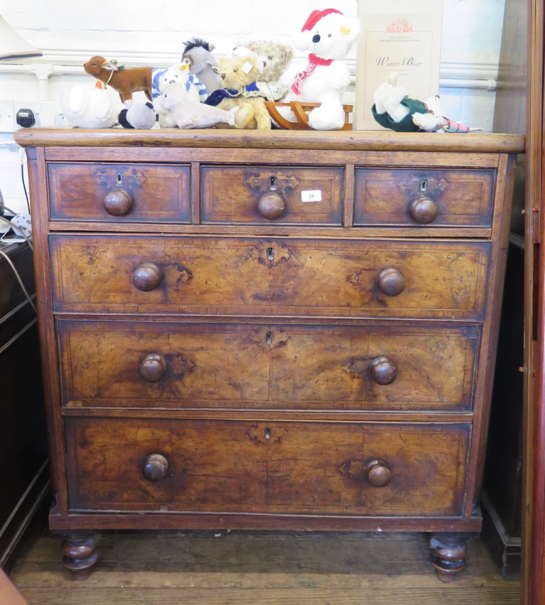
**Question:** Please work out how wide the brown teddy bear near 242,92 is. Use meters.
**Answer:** Around 0.13 m, I'd say.

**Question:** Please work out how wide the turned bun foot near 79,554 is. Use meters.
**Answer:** Around 0.08 m, I'd say.

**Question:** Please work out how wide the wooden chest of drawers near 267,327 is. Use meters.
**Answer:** Around 1.05 m, I'd say.

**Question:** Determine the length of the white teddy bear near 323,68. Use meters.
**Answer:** close to 0.29 m

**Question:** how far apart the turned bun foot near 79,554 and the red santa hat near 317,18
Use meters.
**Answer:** The distance is about 1.42 m.

